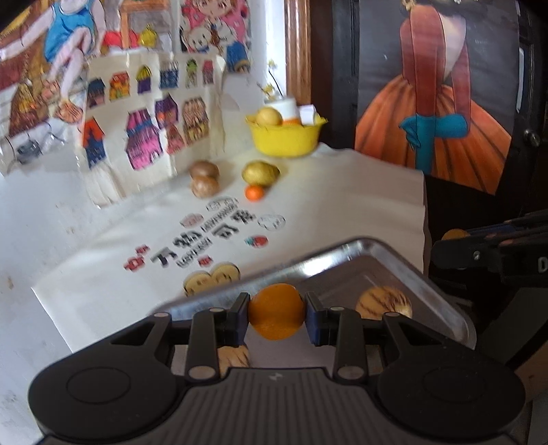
1. How far is the yellow bowl seen at (284,140) from where the picture was taken? Reply in plain English.
It's 581 mm away.
2. How far is the point at (461,203) from where the picture was taken? Reply in plain English.
It's 784 mm away.
3. How far is the point at (104,347) from where the picture was taken? Reply in plain English.
It's 61 mm away.
4. How far is the point at (236,57) from where the picture was taken? Reply in plain English.
It's 536 mm away.
5. How far is the point at (454,95) from where the picture was taken? Reply in plain English.
It's 602 mm away.
6. How far is the point at (358,51) from where the picture was taken? Reply in plain English.
It's 678 mm away.
7. How far away from the viewer does the point at (238,87) sit? Reply in plain English.
589 mm from the camera.
